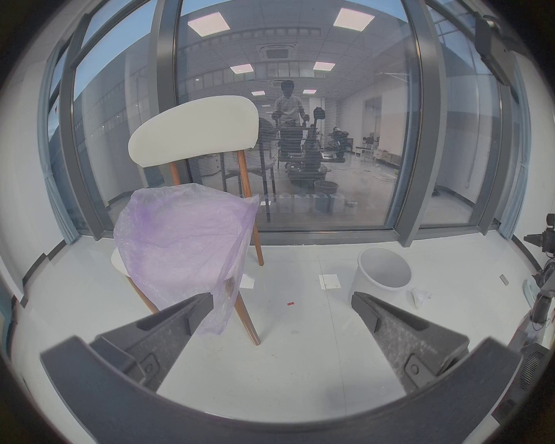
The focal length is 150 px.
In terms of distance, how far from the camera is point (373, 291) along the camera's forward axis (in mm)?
439
